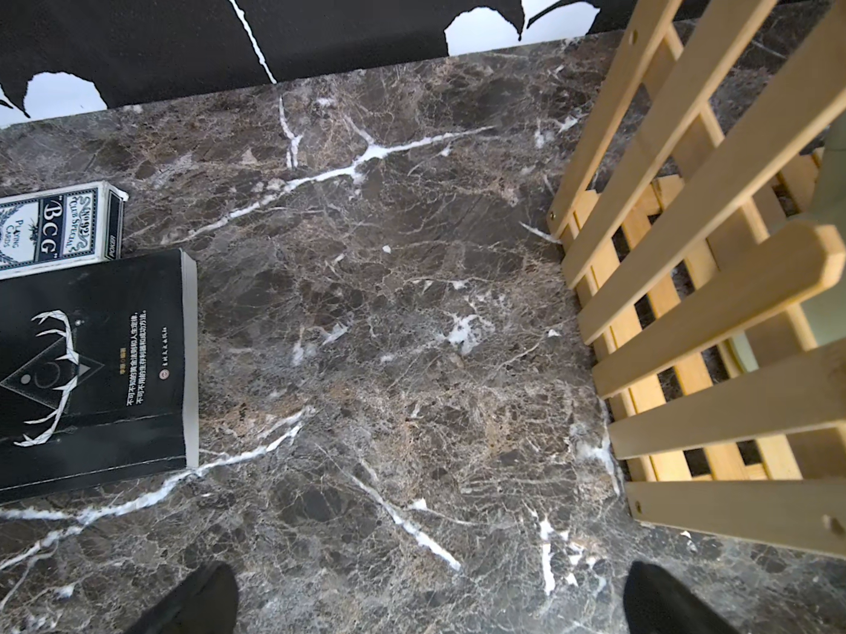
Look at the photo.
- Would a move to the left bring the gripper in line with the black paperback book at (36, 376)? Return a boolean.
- True
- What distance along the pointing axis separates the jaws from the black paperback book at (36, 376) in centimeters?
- Approx. 17.3 cm.
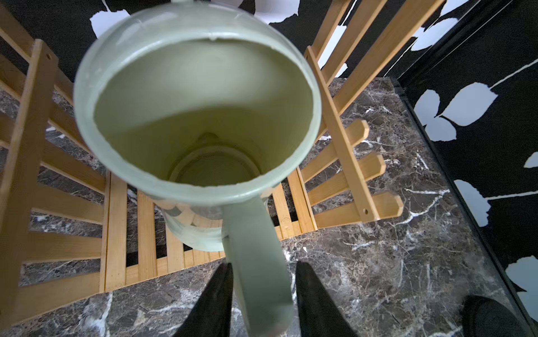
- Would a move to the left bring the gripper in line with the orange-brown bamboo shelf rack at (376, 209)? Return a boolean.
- False
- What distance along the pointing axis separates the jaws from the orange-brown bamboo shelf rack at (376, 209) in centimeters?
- Approx. 7.9 cm.
